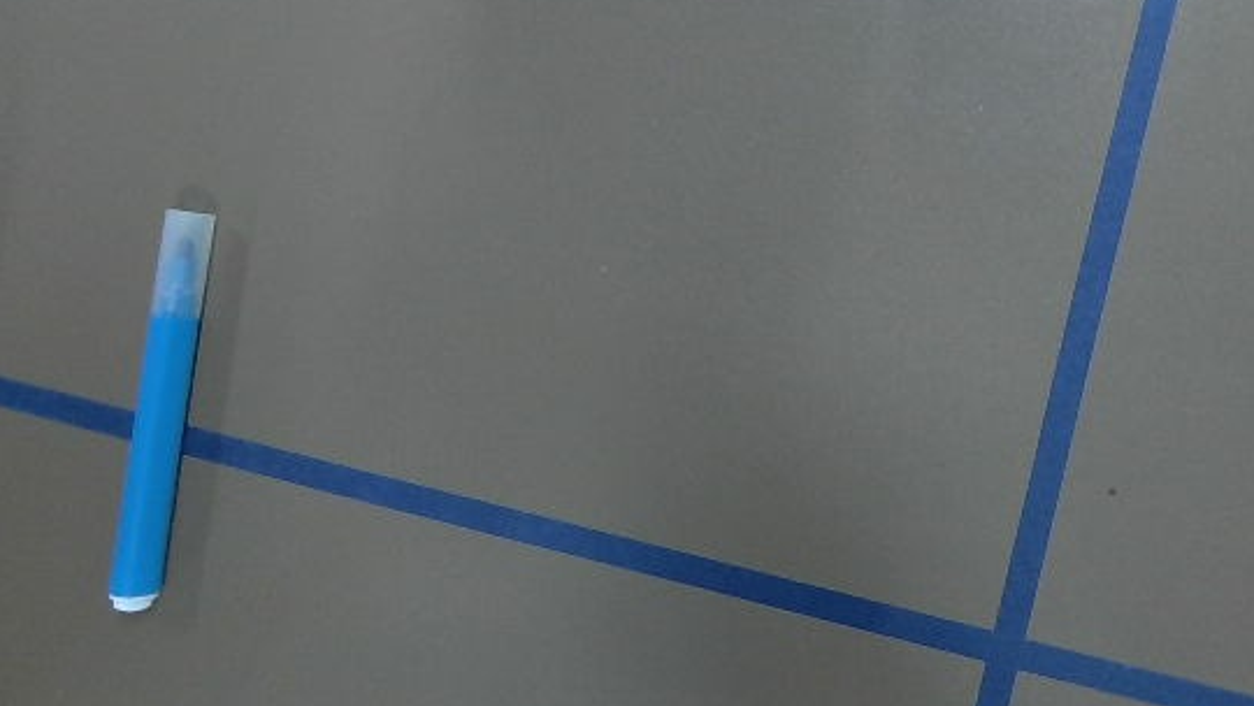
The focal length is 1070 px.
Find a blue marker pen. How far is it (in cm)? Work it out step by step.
Location: (154, 454)
Edges: (131, 612), (191, 212)
Apparent size = √((191 - 131)² + (612 - 212)²) = 404 px
Real size ≈ 13.2 cm
Distance = focal length × real size / apparent size = 1070 × 13.2 / 404 = 35.0 cm
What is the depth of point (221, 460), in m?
0.36
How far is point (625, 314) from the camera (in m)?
0.35
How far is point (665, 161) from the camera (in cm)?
35.4
